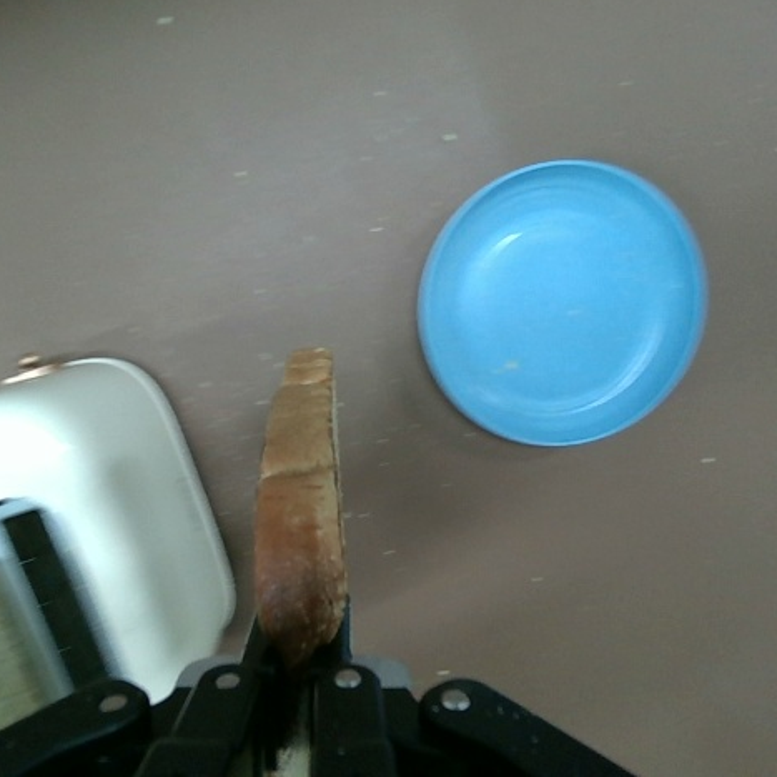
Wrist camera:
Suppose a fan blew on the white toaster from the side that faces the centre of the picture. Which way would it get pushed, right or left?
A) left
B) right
A
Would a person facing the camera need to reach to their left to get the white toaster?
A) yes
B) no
B
